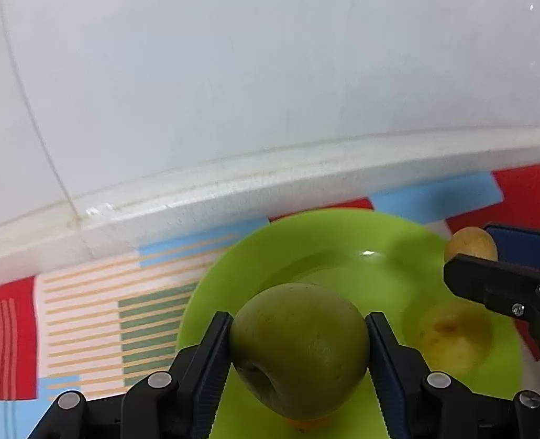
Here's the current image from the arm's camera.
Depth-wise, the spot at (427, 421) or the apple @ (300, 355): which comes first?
the spot at (427, 421)
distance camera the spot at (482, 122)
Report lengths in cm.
about 26.8 cm
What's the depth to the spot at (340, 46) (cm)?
about 18.7 cm
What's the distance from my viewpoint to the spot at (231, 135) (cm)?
about 21.7 cm
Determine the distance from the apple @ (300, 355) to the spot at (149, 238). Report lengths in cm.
about 18.2 cm
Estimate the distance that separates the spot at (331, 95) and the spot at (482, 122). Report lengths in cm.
about 18.2 cm
